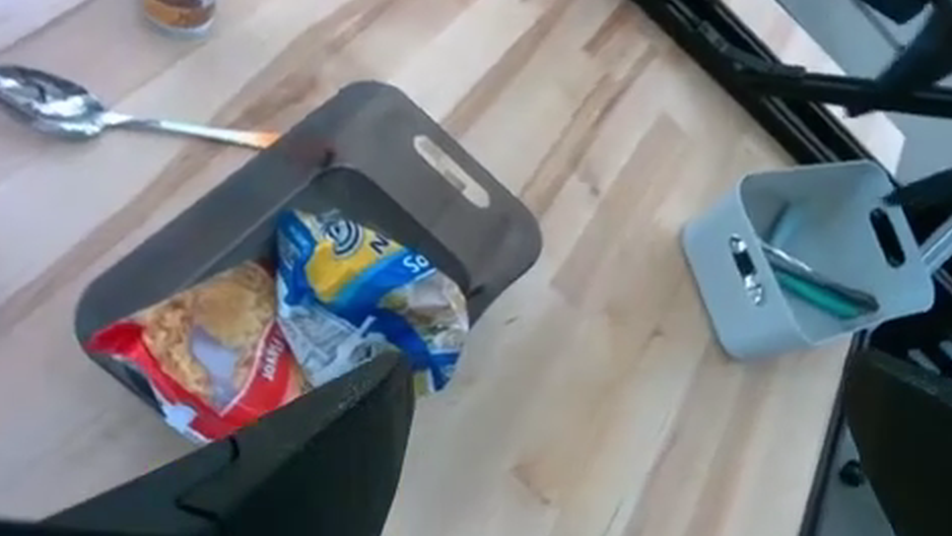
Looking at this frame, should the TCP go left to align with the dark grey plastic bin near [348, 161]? yep
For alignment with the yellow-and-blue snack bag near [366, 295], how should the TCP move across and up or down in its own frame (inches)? 4.0 inches left, 2.3 inches down
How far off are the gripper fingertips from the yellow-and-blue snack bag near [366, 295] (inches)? 8.2 inches
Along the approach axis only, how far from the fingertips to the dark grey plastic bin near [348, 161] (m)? 0.312 meters
